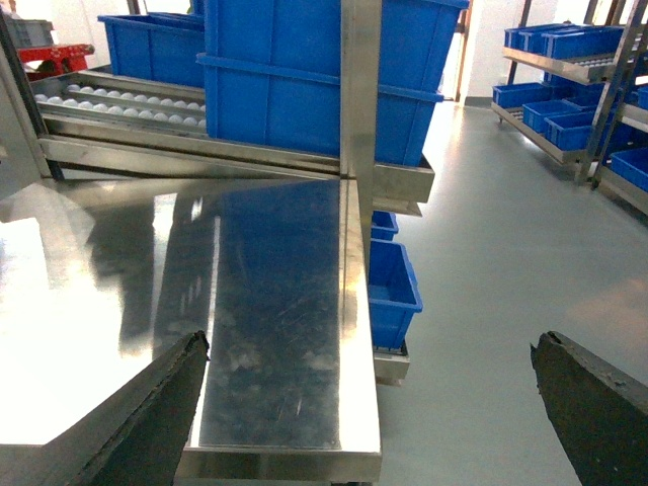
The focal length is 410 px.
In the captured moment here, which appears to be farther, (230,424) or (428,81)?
(428,81)

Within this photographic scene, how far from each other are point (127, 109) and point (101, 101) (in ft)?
0.353

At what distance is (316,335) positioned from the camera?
40.2cm

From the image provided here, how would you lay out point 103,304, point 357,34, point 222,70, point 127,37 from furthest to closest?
1. point 127,37
2. point 222,70
3. point 357,34
4. point 103,304

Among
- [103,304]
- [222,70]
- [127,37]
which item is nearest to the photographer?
[103,304]

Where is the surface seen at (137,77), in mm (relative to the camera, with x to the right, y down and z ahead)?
(-584, -528, 1206)

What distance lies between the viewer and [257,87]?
0.787 meters

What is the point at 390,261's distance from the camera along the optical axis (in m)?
1.369

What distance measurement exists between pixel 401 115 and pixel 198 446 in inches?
27.27

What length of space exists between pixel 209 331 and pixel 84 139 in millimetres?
620

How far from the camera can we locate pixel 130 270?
0.502m

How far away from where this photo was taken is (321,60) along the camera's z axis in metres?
0.753

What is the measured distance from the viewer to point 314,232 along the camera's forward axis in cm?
60.2

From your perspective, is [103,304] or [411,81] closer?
[103,304]

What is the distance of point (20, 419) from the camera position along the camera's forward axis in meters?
0.319

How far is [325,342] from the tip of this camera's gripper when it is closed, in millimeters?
300

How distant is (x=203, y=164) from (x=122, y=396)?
76.7 cm

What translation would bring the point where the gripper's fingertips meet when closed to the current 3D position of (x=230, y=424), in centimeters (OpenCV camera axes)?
(-8.7, 11.3, 21.2)

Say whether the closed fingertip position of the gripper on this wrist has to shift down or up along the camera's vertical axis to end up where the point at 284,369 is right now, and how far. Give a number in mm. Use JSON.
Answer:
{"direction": "down", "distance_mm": 84}

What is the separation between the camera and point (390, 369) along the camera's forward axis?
1.118 meters

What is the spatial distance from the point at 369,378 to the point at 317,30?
639 mm

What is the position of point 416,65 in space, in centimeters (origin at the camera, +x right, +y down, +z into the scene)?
(16.2, -35.0, 75.0)

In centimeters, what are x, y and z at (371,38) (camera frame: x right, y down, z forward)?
(6.6, -34.5, 64.8)

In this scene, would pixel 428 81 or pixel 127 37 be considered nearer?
pixel 428 81

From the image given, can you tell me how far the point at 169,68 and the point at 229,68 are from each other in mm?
552

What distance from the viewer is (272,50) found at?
0.752 metres

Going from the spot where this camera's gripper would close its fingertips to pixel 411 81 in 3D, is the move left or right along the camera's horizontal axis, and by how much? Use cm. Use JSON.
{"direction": "right", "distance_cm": 14.6}
